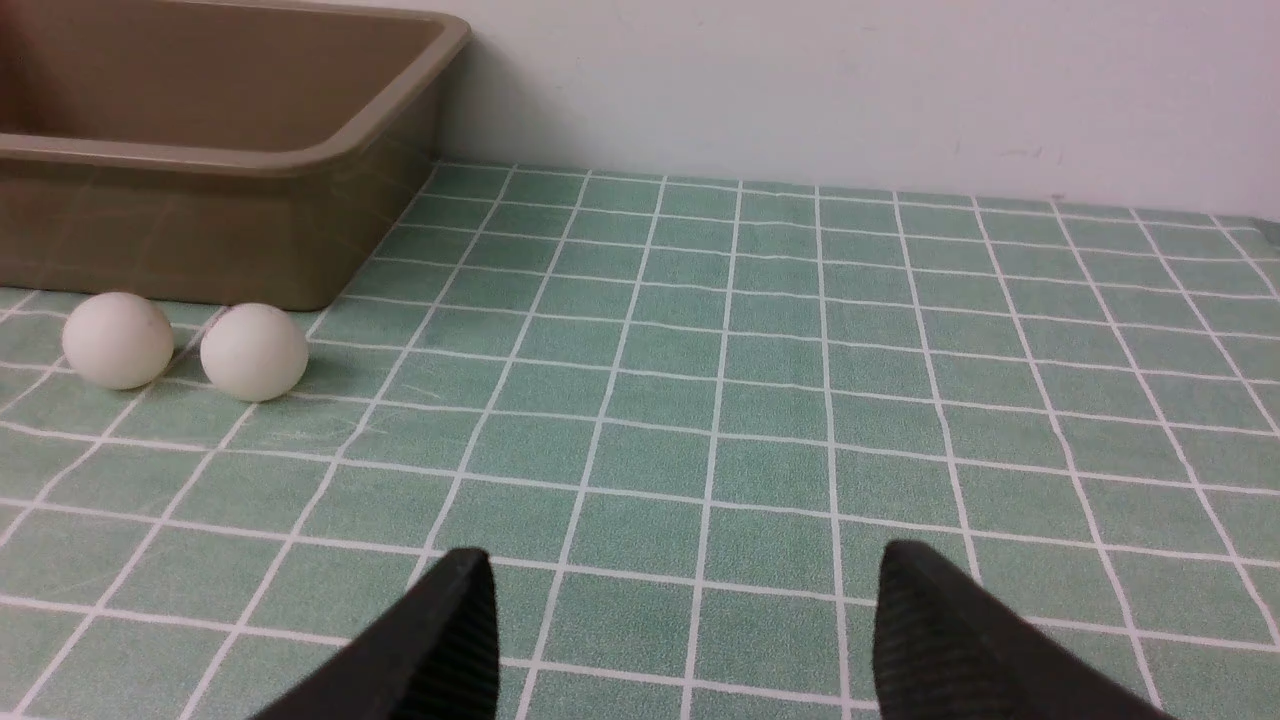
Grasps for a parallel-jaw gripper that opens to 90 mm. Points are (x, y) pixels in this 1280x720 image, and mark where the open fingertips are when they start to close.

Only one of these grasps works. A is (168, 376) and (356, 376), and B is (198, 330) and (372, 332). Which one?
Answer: A

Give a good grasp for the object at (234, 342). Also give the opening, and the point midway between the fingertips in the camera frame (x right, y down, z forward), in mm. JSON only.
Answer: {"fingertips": [[182, 368], [343, 389]], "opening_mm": 70, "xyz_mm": [-164, 1, 376]}

